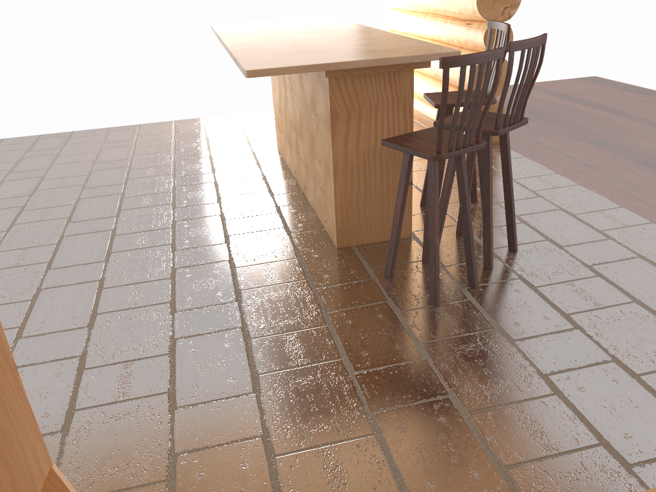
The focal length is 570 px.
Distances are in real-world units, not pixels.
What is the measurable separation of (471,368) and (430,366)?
0.60 ft

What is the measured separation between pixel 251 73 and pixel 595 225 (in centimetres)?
259

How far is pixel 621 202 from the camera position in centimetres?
429

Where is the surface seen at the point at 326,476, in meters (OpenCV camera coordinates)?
(-0.01, 0.86, 2.12)

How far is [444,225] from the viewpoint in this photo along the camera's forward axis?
4.08m

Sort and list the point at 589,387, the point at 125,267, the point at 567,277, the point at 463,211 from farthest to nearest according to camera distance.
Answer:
the point at 125,267
the point at 567,277
the point at 463,211
the point at 589,387

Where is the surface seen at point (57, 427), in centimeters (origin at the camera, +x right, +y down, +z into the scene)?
(-116, 78, 243)

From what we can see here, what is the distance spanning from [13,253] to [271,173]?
89.1 inches

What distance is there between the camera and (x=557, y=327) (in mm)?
2894

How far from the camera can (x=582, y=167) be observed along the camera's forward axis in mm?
5028

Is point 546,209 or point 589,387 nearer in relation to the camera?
point 589,387

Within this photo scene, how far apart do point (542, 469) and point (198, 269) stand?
7.75 ft

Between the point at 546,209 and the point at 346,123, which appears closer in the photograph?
the point at 346,123

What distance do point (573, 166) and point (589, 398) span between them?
3165 millimetres

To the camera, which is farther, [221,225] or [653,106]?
[653,106]

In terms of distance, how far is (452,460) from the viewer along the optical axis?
7.07ft

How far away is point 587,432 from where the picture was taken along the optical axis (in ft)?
7.38

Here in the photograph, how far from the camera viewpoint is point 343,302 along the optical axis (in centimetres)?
321

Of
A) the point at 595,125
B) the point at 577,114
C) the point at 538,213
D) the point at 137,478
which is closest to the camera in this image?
the point at 137,478

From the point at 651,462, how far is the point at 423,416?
850 millimetres

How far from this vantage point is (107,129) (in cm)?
723

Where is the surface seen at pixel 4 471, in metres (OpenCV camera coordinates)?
(-0.37, 0.26, 0.66)

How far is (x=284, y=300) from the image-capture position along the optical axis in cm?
326
